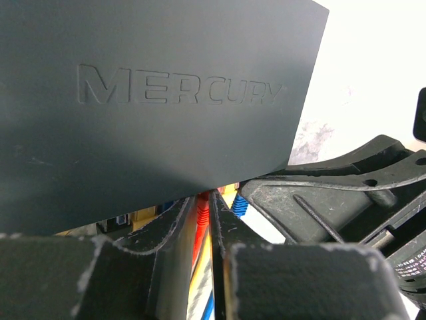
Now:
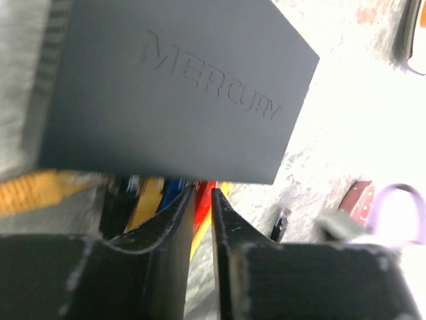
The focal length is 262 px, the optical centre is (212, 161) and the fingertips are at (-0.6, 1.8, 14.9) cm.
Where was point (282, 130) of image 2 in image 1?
[290, 109]
